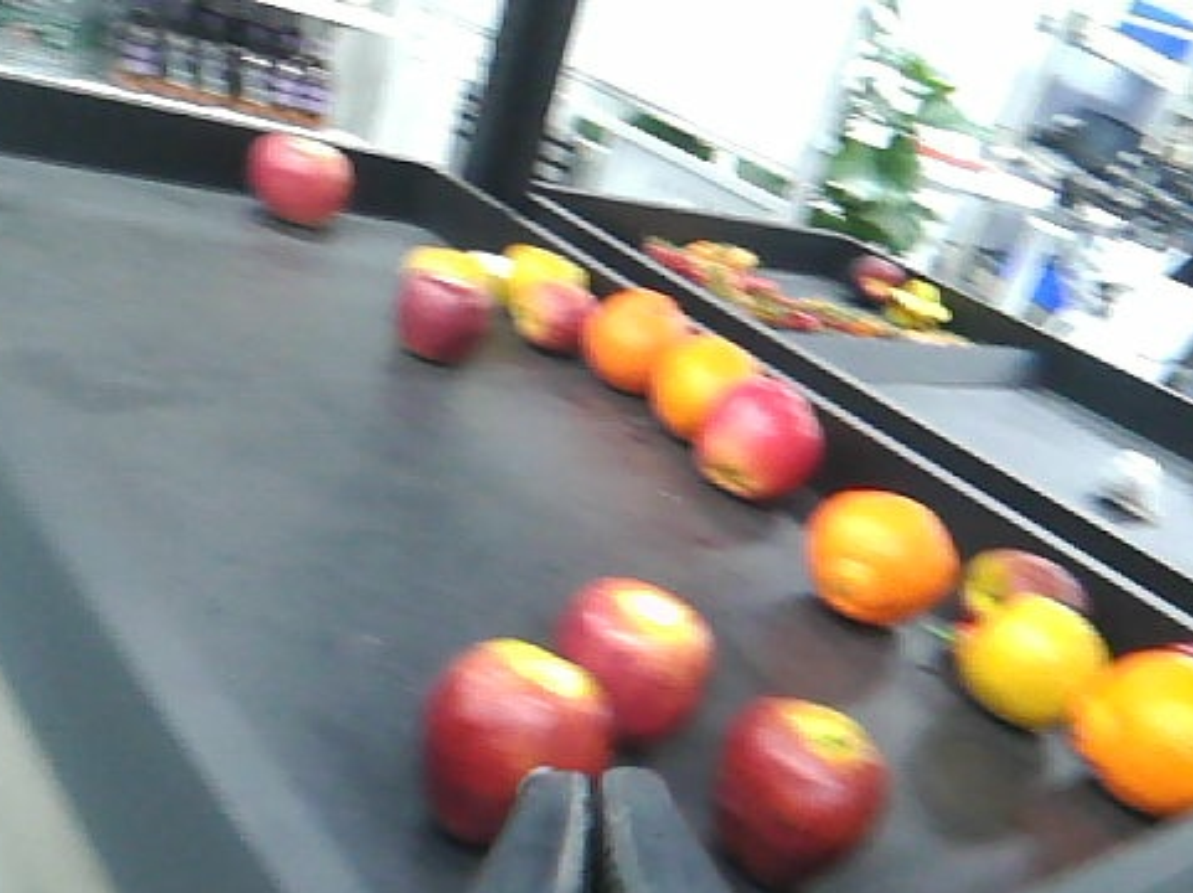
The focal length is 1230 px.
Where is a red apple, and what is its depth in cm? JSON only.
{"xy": [512, 708], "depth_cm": 48.8}
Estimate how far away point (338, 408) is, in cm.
90.3
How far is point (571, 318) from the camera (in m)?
1.18
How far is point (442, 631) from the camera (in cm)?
66.9
